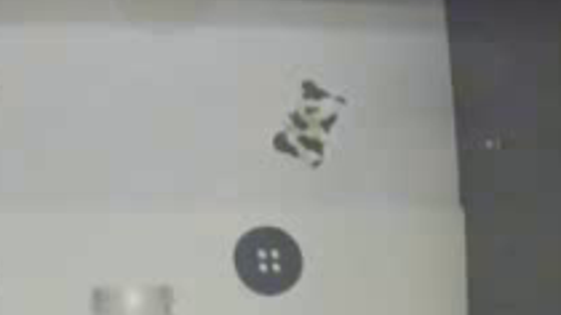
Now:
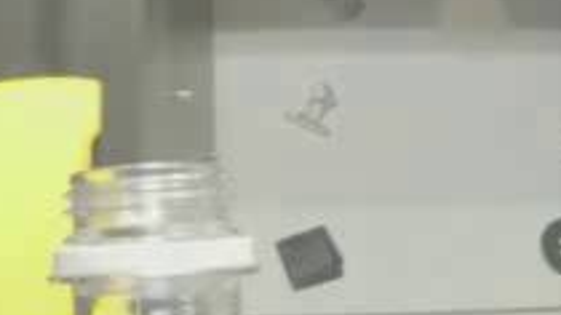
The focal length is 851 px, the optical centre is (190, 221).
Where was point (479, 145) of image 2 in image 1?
[164, 137]
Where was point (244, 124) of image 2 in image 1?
out of view
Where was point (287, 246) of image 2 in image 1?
out of view
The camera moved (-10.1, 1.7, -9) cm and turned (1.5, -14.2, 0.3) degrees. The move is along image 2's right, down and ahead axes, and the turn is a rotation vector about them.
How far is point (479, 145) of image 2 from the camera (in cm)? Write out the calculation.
Same point in image 1: (164, 137)
Lens distortion: too large to triangulate
Depth by eye ≈ 57.9 cm
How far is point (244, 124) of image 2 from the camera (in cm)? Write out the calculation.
Same point in image 1: out of view, so can't triangulate
Depth by eye ≈ 60.3 cm
